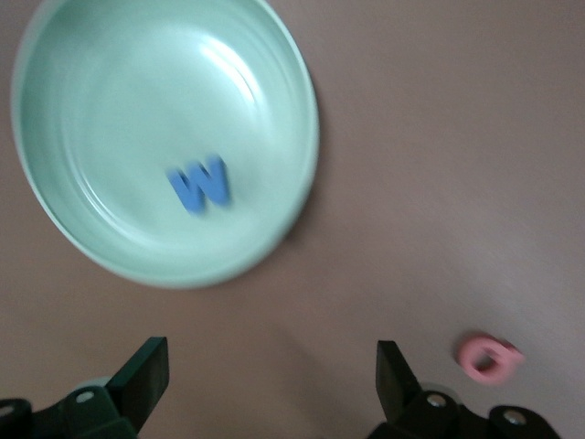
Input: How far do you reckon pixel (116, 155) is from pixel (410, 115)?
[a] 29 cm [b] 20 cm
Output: b
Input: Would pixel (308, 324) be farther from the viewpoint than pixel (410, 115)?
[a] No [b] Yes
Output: b
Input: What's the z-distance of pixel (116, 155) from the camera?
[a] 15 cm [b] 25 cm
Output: b
